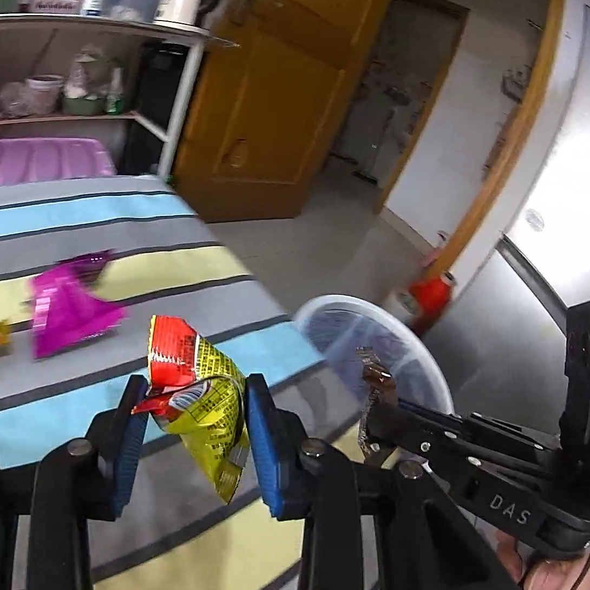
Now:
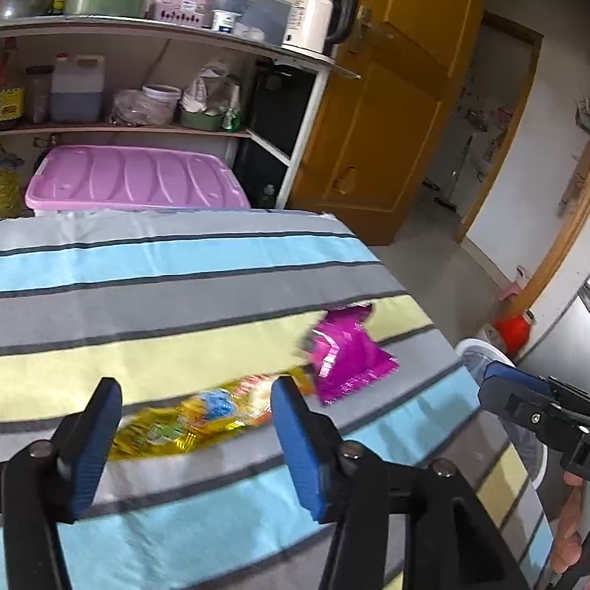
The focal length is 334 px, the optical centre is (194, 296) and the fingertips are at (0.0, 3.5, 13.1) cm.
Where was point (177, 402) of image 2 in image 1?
out of view
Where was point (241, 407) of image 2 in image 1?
out of view
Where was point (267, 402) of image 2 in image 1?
out of view
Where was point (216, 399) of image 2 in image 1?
out of view
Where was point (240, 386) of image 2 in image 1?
out of view
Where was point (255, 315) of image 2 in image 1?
[1, 275]
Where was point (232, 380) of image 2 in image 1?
out of view
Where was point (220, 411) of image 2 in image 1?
out of view
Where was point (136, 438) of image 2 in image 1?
out of view
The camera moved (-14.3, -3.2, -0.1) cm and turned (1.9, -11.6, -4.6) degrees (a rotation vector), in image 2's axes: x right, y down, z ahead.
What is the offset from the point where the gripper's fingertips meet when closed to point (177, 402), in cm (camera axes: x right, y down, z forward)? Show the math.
In image 1: out of view, so can't triangulate
Estimated depth ≈ 18.3 cm
Right of the camera ≈ -1.0 cm
Down from the camera ≈ 6.0 cm
From the fingertips = (right, down, depth) - fingertips = (-1.0, 6.0, 18.3) - (0.0, 3.5, 13.1) = (-1.0, 2.5, 5.2) cm
Between the fingers? no
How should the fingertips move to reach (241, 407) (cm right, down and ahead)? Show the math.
In image 1: out of view, so can't triangulate
Estimated depth ≈ 17.3 cm
Right of the camera ≈ 2.5 cm
Down from the camera ≈ 6.0 cm
From the fingertips = (right, down, depth) - fingertips = (2.5, 6.0, 17.3) - (0.0, 3.5, 13.1) = (2.5, 2.5, 4.2) cm
Between the fingers? no
